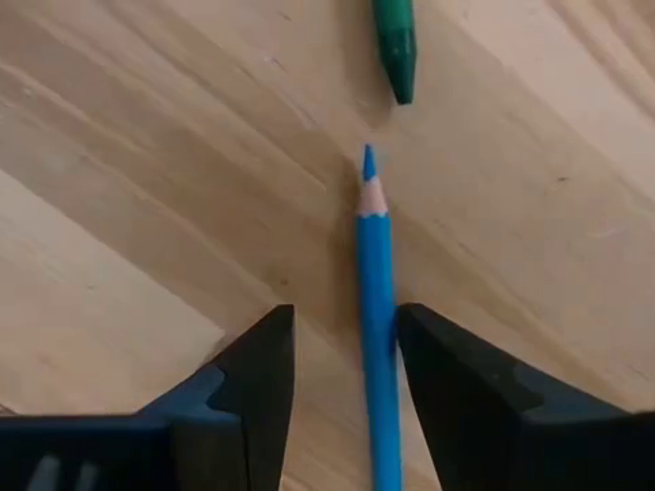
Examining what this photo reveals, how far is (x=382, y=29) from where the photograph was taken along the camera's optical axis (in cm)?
8.5

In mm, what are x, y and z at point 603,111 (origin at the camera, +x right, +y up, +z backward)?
(57, 28, -93)

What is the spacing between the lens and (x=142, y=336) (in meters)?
0.106

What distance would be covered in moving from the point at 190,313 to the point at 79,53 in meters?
0.061

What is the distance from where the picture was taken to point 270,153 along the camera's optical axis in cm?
9.5

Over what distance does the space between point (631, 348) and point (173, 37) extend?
126 mm

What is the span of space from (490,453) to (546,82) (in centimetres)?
7.2

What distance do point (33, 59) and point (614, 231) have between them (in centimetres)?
13.1

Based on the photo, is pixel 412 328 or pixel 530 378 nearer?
pixel 530 378

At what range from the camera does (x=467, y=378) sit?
0.072 meters

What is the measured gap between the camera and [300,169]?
0.315ft

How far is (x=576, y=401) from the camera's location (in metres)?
0.063

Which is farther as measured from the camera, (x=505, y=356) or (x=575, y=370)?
(x=575, y=370)

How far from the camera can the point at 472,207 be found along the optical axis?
99mm

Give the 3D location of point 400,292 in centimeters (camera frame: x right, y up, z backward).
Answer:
(1.7, -1.1, -10.4)

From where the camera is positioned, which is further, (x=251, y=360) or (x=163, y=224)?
(x=163, y=224)

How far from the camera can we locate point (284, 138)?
0.094 m
